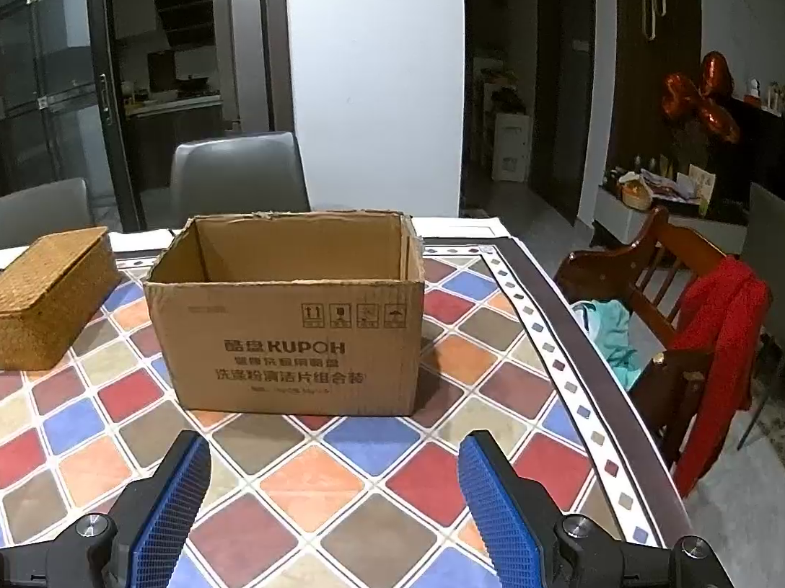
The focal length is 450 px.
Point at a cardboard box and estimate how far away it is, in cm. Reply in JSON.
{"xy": [273, 312], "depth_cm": 35.3}
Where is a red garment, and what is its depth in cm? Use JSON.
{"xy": [710, 322], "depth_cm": 53.1}
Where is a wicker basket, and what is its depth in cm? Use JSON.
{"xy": [37, 305], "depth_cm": 46.3}
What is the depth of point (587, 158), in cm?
237.4
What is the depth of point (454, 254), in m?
0.709
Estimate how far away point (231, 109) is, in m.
1.657
